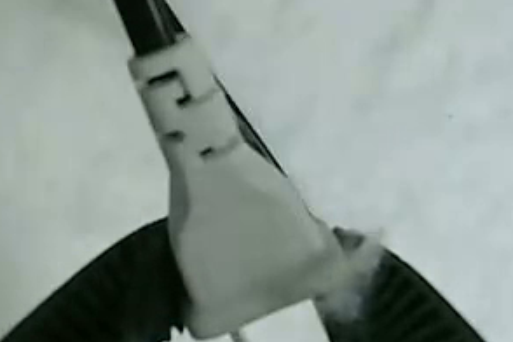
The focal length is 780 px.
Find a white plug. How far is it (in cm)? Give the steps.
Location: (253, 253)
Endpoints: (165, 50), (274, 310)
Size in pixels = √((274 - 165)² + (310 - 50)²) = 282 px
Real size ≈ 4.2 cm
Depth = focal length × real size / size in pixels = 780 × 4.2 / 282 = 11.6 cm
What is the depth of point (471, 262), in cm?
21.7
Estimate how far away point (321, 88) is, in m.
0.21
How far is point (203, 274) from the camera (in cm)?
11.8
